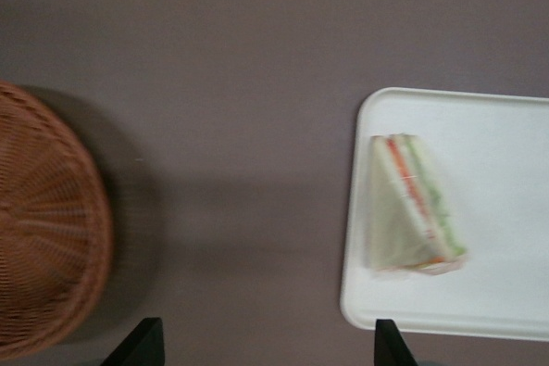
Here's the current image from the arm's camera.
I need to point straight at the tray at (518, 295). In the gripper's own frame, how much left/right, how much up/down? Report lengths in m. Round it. 0.27m to the right, 0.09m down
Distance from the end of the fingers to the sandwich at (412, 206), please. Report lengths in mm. about 212mm
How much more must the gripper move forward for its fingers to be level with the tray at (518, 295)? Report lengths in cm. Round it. about 23cm
